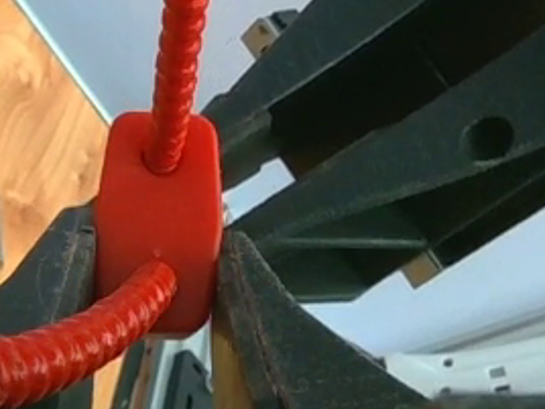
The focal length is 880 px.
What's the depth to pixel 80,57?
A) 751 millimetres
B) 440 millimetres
A
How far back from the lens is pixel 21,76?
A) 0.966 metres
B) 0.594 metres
B
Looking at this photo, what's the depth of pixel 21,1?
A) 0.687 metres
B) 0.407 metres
A
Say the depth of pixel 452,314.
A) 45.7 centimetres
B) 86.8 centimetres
B
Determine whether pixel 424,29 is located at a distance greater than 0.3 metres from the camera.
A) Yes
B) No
B
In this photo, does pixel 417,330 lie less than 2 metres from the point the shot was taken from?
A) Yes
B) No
A
